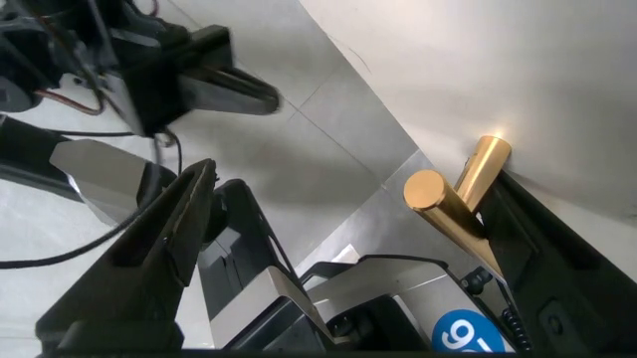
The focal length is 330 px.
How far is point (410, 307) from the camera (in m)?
0.540
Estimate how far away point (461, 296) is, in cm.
49.3
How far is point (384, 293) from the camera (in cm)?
57.6
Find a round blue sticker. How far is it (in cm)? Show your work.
Location: (465, 332)
Edges: (433, 330), (498, 330)
Apparent size = 498 − 433 = 65 px
True size ≈ 9.0 cm
Distance from the camera = focal length × true size / apparent size = 330 × 9.0 / 65 = 45.7 cm
